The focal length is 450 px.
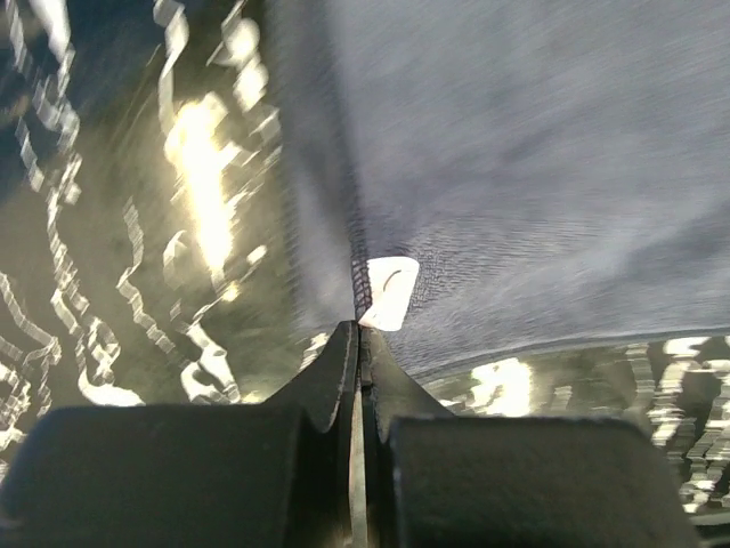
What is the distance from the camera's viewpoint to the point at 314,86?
0.601ft

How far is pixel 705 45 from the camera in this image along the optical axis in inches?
7.47

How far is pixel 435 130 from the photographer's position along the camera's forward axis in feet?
0.644

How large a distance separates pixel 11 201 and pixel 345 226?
14.6cm

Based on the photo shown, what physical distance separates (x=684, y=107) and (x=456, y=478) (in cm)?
23.9

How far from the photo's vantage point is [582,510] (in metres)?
0.030

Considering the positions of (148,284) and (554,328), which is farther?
(554,328)

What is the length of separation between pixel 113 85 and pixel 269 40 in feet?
0.212

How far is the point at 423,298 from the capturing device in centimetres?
23.6

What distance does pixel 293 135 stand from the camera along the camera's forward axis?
0.191m

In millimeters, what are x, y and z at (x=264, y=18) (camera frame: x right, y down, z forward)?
(-40, -100, 170)

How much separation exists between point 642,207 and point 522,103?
0.291 feet

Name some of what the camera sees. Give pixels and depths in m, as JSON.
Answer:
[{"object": "small white tag", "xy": [388, 293], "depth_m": 0.230}]

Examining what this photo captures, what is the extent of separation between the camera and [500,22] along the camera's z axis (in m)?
0.178

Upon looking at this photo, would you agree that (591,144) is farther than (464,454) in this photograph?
Yes

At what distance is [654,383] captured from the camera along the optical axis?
28.7 centimetres

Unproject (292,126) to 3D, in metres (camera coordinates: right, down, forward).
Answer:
(-0.032, -0.065, 0.189)
